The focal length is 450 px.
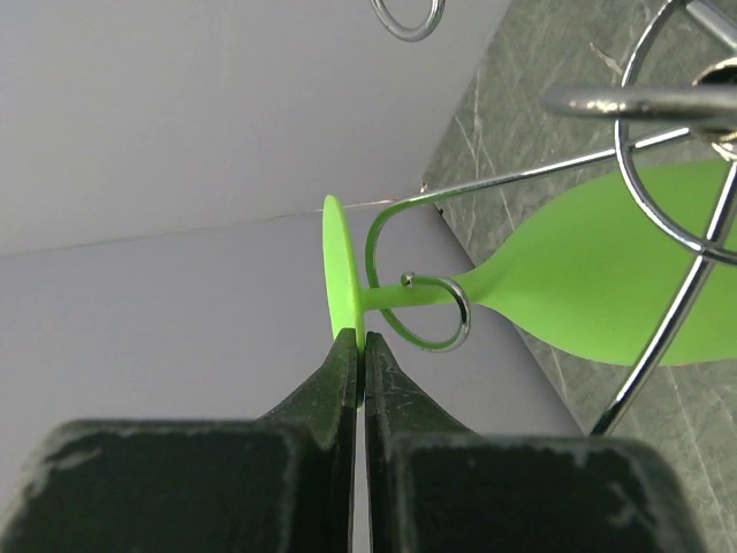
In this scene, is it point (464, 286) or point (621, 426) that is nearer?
point (464, 286)

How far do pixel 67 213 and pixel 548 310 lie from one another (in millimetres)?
494

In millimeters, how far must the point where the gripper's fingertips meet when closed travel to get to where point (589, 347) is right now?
81

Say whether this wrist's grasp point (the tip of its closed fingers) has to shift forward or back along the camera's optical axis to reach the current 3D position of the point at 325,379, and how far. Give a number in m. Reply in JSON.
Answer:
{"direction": "back", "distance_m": 0.051}

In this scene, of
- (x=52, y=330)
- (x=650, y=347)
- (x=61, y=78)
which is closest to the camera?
(x=650, y=347)

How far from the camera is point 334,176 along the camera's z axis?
1.984 ft

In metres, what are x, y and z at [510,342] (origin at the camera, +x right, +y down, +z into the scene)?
(0.190, 0.084, 0.598)

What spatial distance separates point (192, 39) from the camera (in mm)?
389

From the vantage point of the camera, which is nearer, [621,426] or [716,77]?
[716,77]

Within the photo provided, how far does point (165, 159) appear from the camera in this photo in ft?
1.540

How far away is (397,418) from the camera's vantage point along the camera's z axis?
0.252 ft

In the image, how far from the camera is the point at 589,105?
54 millimetres

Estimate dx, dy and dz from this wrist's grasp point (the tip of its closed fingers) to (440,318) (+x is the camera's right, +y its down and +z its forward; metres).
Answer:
(0.094, 0.032, 0.440)

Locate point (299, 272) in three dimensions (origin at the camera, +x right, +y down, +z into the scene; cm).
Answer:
(-8.5, -0.9, 57.0)

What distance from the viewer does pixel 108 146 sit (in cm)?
43.1

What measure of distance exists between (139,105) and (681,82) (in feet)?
1.540

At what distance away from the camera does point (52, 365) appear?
1.383 ft

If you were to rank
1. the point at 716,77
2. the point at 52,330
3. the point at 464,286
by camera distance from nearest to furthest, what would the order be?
1. the point at 716,77
2. the point at 464,286
3. the point at 52,330

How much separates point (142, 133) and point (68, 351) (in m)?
0.224

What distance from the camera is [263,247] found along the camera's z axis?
0.577m

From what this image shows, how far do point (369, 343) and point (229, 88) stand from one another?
40.0cm

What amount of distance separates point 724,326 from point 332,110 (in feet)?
1.468

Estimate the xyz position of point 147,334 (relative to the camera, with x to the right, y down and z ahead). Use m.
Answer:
(-0.228, 0.057, 0.465)

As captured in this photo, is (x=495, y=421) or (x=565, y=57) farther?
(x=495, y=421)

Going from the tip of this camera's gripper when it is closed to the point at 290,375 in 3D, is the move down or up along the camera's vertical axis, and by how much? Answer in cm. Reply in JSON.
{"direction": "down", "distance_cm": 8.4}

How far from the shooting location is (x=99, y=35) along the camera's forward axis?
0.356 m

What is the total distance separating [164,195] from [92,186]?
0.070 meters
